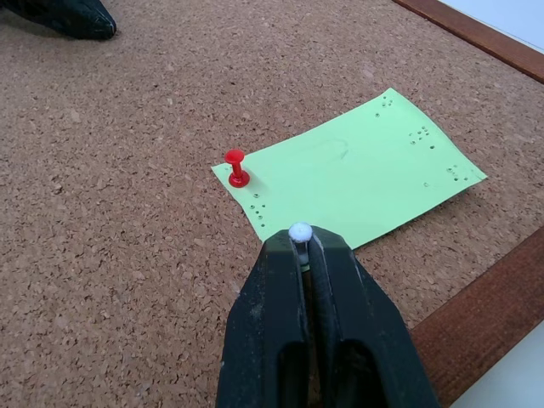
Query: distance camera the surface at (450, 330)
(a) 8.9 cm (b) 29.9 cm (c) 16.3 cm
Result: (a)
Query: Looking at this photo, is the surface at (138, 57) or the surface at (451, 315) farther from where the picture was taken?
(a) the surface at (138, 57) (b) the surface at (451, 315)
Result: (a)
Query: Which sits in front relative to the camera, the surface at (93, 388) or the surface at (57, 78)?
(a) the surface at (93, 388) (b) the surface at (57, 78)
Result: (a)
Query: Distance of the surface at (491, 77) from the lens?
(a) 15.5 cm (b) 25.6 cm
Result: (a)
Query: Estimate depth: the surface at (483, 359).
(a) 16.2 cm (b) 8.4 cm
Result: (b)
